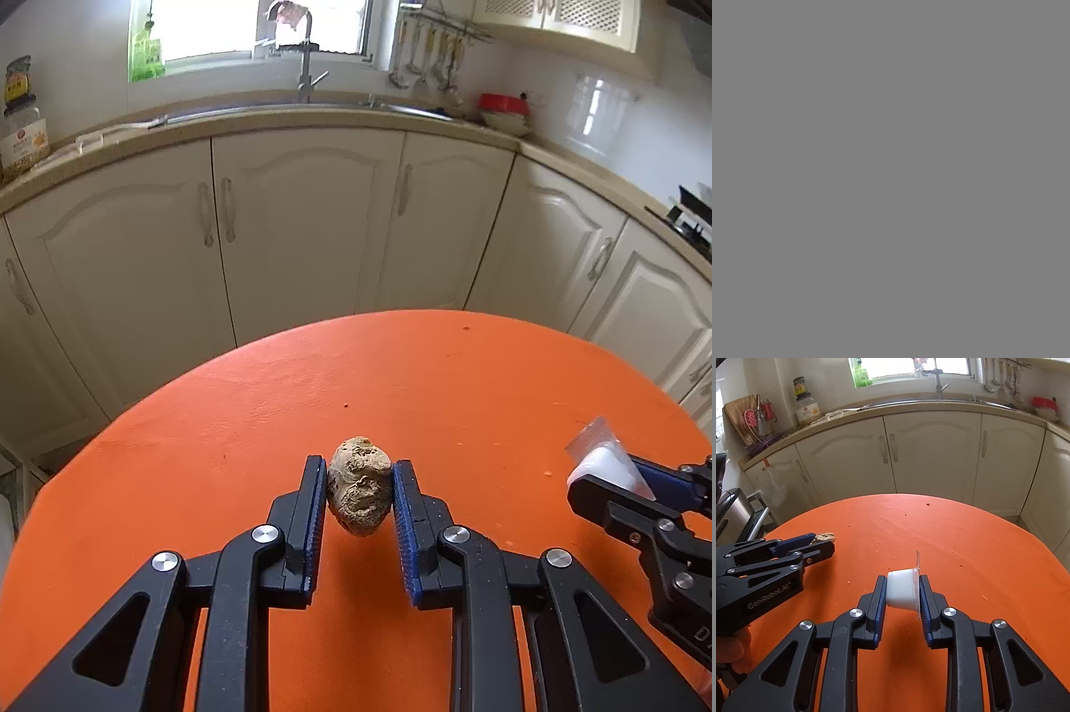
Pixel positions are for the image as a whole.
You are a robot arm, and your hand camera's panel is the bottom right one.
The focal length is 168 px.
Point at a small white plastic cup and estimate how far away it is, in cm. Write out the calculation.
Location: (902, 588)
Endpoints: (902, 569), (902, 609)
Size in pixels = 609 - 569 = 40 px
True size ≈ 2.7 cm
Distance from the camera = focal length * true size / size in pixels = 168 * 2.7 / 40 = 11.3 cm
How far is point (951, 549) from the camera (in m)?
0.17
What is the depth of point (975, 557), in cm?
15.5
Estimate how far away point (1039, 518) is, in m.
0.75
